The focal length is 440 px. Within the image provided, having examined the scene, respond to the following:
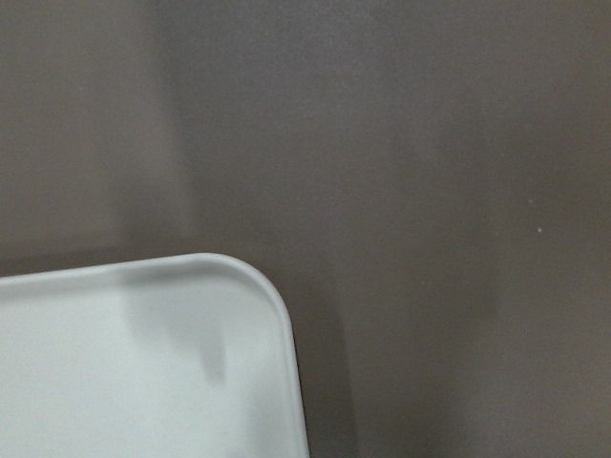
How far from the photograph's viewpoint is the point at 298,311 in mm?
189

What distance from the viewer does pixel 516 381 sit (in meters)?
0.18

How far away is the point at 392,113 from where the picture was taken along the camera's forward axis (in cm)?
18.0

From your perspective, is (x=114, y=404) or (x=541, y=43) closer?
(x=541, y=43)

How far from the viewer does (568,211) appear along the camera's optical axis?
0.584 ft

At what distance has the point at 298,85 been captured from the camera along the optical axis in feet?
0.59

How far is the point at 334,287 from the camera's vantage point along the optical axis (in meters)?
0.19

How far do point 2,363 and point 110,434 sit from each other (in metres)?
0.06

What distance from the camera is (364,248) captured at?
185 mm

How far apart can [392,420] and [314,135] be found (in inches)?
4.94

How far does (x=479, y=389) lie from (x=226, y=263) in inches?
4.67

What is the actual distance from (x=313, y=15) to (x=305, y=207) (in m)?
0.08

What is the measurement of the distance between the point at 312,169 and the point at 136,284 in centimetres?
9.1

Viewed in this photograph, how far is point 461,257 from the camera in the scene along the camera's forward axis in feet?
0.60

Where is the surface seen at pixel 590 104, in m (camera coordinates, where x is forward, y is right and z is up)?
(0.174, 0.112, 0.049)

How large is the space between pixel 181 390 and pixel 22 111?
0.458ft

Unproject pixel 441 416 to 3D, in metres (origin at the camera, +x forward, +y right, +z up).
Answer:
(0.188, 0.057, -0.081)

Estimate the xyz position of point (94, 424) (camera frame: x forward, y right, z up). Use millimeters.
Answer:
(197, -95, -88)

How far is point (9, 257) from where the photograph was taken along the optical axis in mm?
196

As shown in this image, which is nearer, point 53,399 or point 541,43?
point 541,43
